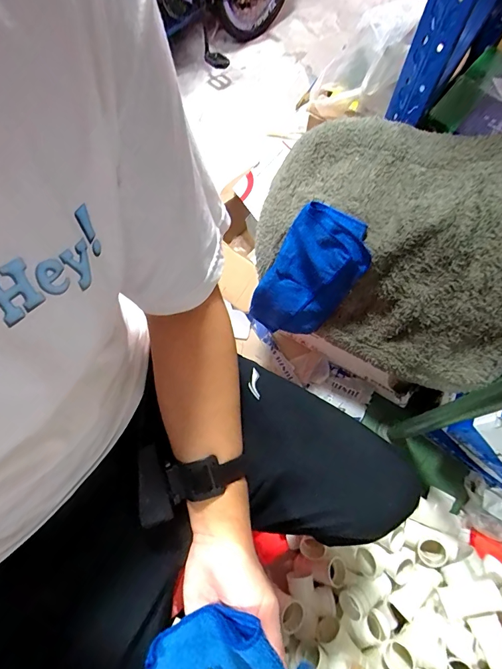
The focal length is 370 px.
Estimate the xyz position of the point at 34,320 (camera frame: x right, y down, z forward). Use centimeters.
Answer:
(-12.8, -0.8, 21.9)

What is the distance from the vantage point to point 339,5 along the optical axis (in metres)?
1.337

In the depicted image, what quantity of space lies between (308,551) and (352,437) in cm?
51.8

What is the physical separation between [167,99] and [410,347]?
639 millimetres

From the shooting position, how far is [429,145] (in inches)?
25.57

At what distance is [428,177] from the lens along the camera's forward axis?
671mm

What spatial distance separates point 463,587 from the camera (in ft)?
2.362

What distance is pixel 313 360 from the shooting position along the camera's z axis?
1008 millimetres

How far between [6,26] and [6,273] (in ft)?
0.351

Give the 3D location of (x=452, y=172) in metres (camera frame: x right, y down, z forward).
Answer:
(0.358, -0.288, 0.657)

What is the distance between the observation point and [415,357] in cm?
71.8

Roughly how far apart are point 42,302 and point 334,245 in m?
0.546

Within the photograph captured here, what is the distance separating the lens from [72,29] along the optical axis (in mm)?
151

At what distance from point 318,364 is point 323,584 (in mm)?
498

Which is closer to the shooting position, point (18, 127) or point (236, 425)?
point (18, 127)

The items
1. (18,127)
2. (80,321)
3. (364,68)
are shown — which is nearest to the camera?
(18,127)

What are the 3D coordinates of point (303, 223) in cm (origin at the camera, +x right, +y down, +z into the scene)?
(9.2, -19.6, 65.2)

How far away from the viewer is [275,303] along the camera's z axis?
75.0 centimetres

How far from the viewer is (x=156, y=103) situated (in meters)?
0.201

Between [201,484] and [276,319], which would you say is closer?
[201,484]

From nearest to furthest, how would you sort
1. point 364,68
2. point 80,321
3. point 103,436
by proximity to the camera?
point 80,321 → point 103,436 → point 364,68

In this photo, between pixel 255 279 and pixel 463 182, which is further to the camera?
pixel 255 279

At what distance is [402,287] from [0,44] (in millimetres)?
655
